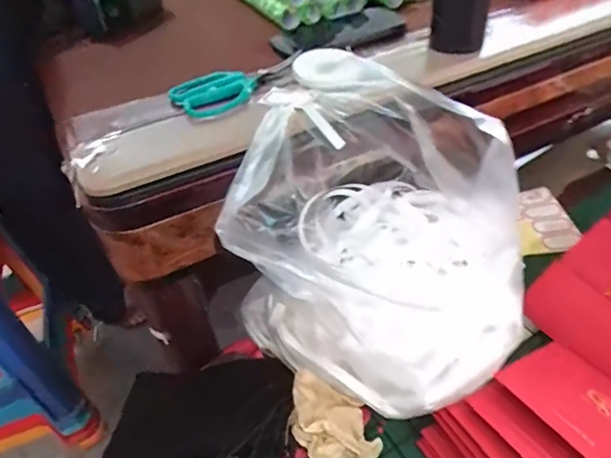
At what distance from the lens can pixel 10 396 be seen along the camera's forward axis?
88.2 centimetres

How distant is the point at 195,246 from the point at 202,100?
0.148m

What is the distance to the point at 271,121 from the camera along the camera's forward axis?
1.449ft

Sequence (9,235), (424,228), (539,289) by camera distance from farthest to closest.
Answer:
(9,235), (539,289), (424,228)

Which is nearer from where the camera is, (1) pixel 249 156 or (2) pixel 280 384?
(1) pixel 249 156

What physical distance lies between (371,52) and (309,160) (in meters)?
0.182

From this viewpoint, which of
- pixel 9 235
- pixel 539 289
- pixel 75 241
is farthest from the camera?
pixel 75 241

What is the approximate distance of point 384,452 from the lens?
477mm

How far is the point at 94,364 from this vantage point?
1.191 metres

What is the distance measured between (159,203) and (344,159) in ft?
0.628

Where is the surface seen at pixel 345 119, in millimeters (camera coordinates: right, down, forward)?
(39, -108, 475)

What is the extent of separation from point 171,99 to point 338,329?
0.954 ft

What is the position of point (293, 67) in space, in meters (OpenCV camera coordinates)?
(-0.013, -0.173, 0.511)

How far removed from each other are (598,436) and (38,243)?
3.908 feet

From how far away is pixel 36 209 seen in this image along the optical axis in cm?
105.4

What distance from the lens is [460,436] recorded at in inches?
17.02

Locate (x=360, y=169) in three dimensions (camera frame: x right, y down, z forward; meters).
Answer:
(0.060, -0.065, 0.526)

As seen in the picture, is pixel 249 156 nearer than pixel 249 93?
Yes

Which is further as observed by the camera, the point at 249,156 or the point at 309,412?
the point at 309,412

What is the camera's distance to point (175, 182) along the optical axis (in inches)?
17.16

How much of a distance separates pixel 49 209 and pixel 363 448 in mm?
916

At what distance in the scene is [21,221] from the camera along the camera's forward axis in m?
1.082

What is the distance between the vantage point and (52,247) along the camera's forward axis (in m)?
1.207
